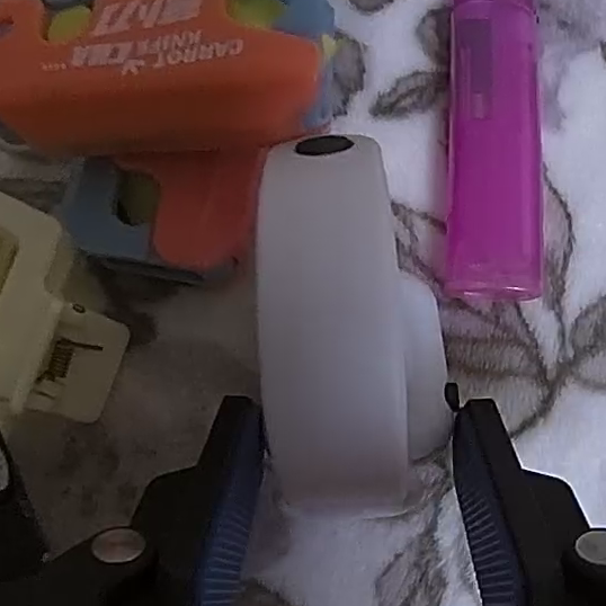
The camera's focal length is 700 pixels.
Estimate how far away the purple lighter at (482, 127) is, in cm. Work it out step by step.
True span ≈ 1.9 cm
Edges: (449, 127), (538, 129)
Span in the image = √((538 − 449)² + (129 − 127)²) = 89 px
Depth = focal length × true span / span in the image = 700 × 1.9 / 89 = 14.9 cm
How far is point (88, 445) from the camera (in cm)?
13.4
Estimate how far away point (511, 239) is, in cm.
13.3
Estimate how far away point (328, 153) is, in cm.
10.6
